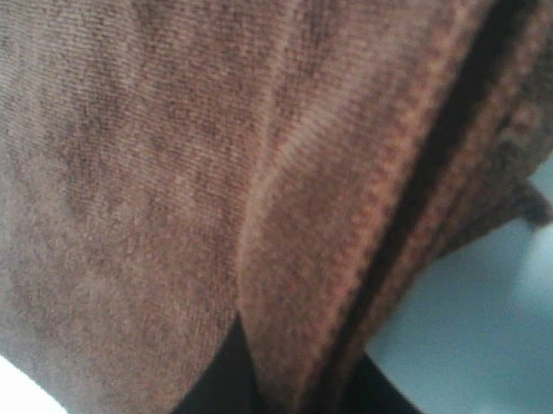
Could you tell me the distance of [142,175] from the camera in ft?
0.407

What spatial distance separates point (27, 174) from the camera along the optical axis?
0.151 m

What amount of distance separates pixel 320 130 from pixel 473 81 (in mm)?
23

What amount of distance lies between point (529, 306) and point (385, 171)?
39mm

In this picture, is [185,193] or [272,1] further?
[185,193]

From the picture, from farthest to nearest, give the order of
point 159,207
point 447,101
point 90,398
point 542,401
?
point 90,398
point 159,207
point 542,401
point 447,101

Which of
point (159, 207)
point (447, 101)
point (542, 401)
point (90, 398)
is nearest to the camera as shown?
point (447, 101)

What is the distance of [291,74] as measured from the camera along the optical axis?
9.2 cm

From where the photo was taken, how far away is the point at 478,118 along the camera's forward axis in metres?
0.074

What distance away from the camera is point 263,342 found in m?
0.093

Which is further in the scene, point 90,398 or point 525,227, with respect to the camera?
point 90,398

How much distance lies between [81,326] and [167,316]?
0.118ft

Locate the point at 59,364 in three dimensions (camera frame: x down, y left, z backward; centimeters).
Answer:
(4.6, 6.3, -16.3)

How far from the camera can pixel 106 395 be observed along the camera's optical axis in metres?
0.151

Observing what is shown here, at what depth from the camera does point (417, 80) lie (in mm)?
74

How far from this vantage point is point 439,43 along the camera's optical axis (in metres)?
0.071

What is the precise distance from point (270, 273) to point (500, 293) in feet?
0.133

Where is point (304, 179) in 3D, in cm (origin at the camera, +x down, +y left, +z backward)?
(-0.4, -0.5, -8.9)

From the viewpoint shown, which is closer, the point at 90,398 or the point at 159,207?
the point at 159,207

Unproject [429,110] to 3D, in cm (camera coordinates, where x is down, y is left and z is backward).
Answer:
(-1.3, -2.0, -7.4)

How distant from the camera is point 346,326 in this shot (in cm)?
8.6

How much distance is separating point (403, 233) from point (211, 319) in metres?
0.054
